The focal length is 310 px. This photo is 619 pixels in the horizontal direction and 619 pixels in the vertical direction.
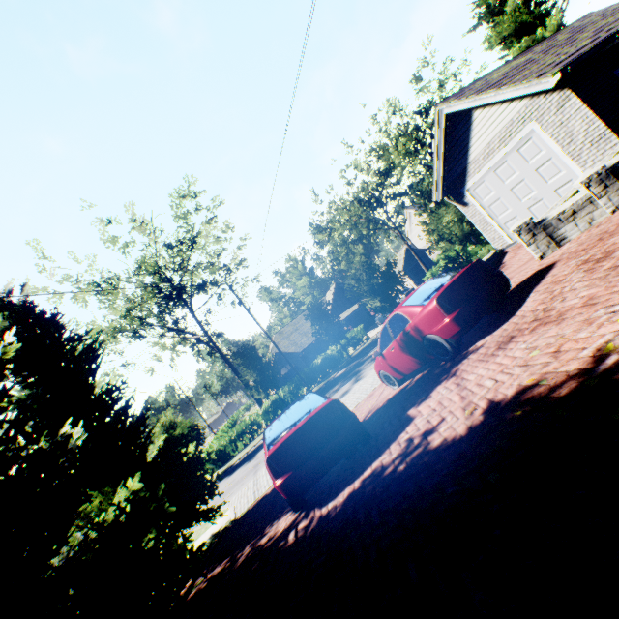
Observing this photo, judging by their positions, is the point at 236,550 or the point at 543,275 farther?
the point at 236,550

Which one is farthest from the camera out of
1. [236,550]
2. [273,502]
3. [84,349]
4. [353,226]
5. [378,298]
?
[353,226]

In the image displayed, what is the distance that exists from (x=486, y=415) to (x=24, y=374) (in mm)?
13695

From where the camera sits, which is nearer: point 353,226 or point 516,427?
point 516,427

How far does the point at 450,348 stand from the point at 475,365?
3.95ft

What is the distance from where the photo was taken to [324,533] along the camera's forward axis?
4.07 meters

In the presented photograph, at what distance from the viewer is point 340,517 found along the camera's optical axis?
13.4ft

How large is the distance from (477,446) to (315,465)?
2.87 meters

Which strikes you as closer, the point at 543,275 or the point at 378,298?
the point at 543,275

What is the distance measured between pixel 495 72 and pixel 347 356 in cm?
2357

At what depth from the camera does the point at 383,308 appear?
64.1 feet

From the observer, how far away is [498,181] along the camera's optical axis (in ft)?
38.1

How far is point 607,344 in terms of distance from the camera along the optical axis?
9.34ft

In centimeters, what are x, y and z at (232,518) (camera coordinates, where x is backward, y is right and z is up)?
(-1202, -299, -813)

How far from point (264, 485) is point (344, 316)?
26801 millimetres

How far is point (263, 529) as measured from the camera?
22.1 feet

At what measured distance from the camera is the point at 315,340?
133 feet

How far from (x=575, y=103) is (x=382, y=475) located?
442 inches

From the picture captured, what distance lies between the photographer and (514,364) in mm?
3824

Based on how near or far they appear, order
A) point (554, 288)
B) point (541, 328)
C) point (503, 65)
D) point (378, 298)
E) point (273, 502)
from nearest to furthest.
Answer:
point (541, 328) → point (554, 288) → point (273, 502) → point (503, 65) → point (378, 298)

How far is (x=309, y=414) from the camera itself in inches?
225

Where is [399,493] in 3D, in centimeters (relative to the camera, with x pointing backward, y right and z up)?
(-342, 100, -204)

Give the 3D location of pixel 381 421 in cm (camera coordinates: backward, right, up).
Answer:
(-659, 154, -238)
